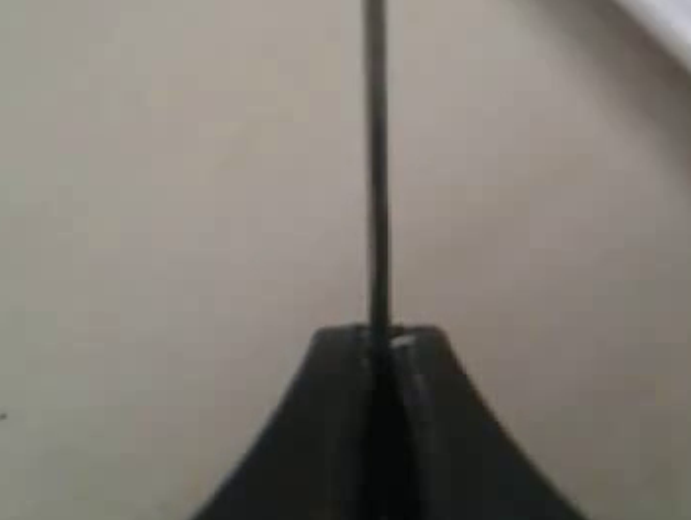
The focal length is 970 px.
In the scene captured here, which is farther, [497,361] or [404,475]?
[497,361]

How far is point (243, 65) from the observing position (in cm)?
26.5

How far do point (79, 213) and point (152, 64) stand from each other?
0.149 ft

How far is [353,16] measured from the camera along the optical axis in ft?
0.870

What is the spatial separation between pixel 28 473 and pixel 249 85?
11.4cm

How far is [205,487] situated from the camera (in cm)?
25.1

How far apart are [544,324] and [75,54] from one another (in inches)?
5.80

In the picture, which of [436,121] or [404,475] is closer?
[404,475]

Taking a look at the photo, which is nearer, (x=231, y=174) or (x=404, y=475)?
(x=404, y=475)

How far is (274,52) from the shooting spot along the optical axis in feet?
0.870

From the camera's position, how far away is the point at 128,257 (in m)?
0.260

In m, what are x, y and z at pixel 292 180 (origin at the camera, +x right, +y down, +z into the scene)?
(-0.014, -0.021, 0.260)

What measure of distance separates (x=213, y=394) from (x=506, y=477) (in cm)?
17.6

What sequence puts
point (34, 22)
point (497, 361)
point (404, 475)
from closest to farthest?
1. point (404, 475)
2. point (497, 361)
3. point (34, 22)

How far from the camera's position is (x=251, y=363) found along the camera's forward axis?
0.834 feet

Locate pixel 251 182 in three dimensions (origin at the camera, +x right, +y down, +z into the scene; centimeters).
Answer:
(-2.5, -2.1, 26.0)

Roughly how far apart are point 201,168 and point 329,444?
7.10 inches

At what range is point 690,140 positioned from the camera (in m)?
0.255

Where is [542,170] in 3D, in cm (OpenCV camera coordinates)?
(5.2, -2.4, 25.6)

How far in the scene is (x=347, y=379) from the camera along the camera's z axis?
0.336 ft

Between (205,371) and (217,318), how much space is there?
1.4 cm

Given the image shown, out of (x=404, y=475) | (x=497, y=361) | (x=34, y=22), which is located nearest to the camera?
(x=404, y=475)

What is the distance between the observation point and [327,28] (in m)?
0.265
